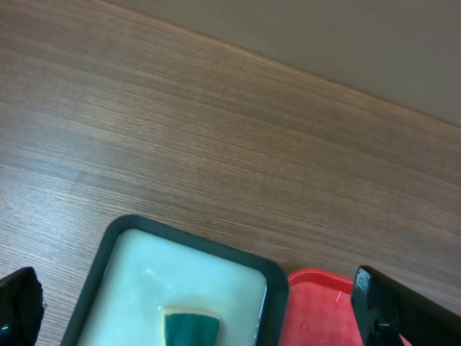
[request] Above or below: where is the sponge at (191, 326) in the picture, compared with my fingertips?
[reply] Below.
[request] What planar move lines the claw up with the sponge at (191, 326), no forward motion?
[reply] Left by 5 millimetres; down by 182 millimetres.
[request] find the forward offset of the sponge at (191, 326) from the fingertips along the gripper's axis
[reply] Roughly 126 millimetres.
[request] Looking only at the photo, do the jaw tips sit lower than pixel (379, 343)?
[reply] No.
